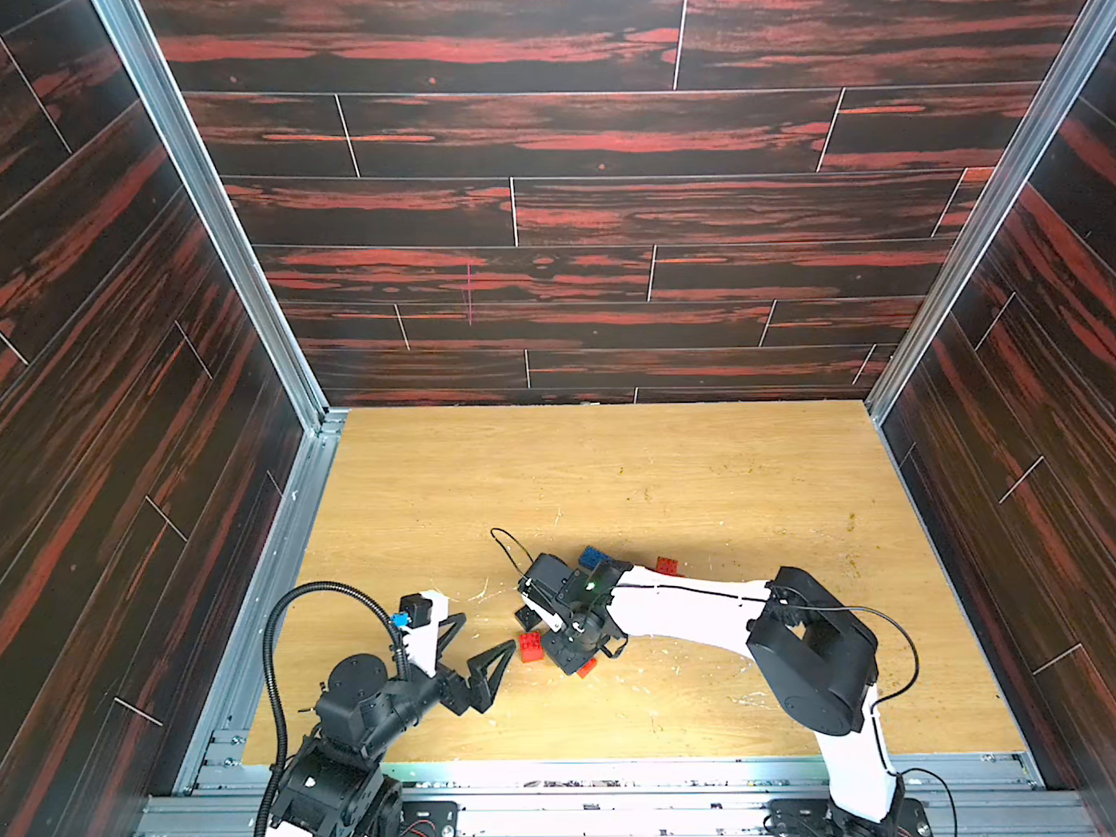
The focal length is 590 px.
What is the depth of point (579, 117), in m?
0.800
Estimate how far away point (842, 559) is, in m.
1.013
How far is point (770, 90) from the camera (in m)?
0.779
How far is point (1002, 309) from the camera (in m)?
0.898
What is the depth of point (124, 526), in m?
0.739
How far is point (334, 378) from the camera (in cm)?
120.3
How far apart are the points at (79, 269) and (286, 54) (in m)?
0.372
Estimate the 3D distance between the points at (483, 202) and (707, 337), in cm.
47.1
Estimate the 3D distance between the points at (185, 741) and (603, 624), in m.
0.681
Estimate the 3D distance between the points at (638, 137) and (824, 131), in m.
0.261
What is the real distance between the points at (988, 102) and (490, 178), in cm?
69.9
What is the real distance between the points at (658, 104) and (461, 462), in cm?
68.5
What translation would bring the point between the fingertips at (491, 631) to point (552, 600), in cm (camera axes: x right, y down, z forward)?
8.1, -5.0, -4.1
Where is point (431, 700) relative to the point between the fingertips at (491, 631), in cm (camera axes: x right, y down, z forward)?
-5.7, 5.4, -9.1
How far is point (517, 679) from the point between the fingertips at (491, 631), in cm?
15.9
